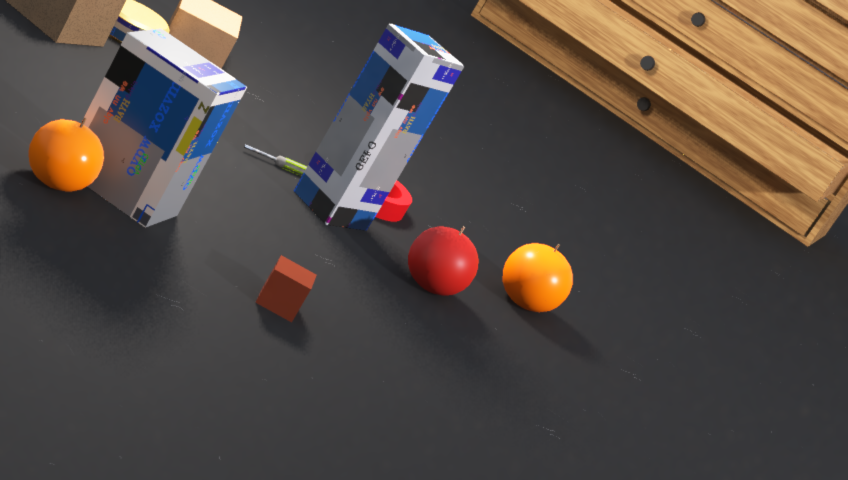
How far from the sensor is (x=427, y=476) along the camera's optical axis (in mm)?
1360

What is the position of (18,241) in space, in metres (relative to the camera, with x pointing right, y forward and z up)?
(-0.347, 1.337, -0.001)

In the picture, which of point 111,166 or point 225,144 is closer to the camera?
point 111,166

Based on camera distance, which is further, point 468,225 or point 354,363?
point 468,225

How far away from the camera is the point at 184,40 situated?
198.2cm

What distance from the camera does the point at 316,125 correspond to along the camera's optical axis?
2045 mm

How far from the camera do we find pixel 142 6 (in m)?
1.970

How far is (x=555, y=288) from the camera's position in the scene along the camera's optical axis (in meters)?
1.820

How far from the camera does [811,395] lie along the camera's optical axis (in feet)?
7.108

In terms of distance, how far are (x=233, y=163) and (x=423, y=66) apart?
9.81 inches

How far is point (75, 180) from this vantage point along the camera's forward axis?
4.729 ft

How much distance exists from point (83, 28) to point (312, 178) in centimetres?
32.7

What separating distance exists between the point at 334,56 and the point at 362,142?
0.682 m

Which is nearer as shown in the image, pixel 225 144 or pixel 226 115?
pixel 226 115

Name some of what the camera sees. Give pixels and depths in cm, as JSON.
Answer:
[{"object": "cube", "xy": [286, 288], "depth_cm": 147.4}]

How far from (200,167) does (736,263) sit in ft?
4.238

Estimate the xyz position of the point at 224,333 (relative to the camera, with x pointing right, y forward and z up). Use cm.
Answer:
(-17.7, 139.2, -8.3)

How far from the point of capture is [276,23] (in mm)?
2372
